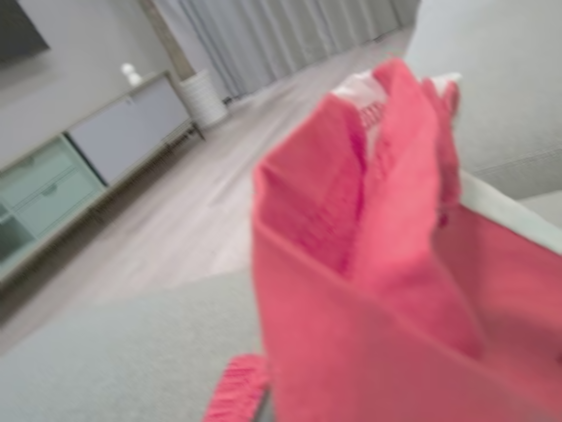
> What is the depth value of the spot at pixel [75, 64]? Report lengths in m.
2.79
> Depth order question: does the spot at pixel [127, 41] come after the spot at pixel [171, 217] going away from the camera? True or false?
True
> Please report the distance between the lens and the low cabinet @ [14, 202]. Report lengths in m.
1.98
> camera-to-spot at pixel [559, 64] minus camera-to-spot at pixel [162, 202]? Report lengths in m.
-1.80
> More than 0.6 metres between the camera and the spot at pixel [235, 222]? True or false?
True
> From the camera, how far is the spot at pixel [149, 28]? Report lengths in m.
3.38
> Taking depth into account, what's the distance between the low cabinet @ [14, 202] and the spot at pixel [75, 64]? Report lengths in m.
1.16
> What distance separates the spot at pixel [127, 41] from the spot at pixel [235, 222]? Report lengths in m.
2.20
